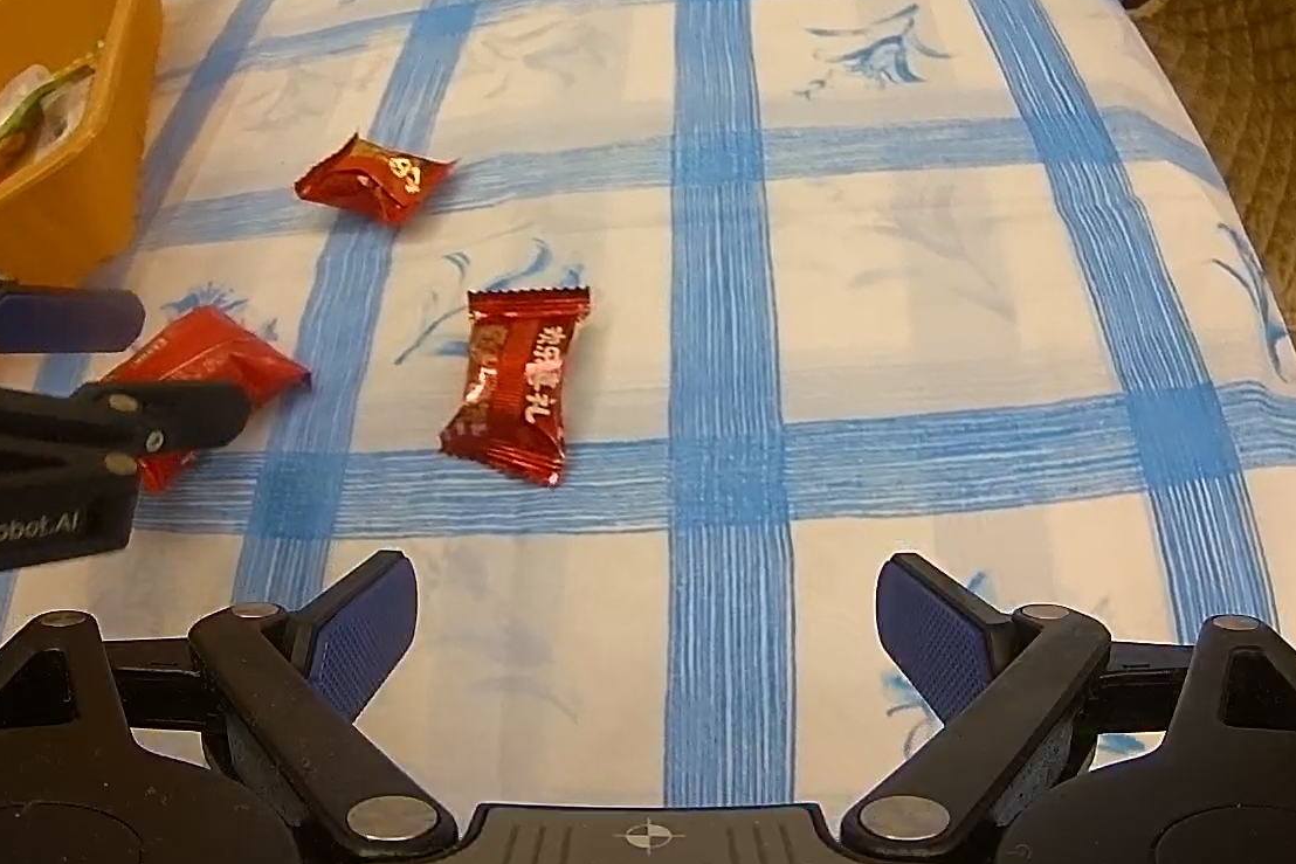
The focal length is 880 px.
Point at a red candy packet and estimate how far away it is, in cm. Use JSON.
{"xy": [509, 426], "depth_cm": 21.6}
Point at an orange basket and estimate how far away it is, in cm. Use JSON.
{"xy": [61, 215], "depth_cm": 26.5}
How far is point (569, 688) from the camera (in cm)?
18.5
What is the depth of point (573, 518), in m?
0.209
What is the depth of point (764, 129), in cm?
27.8
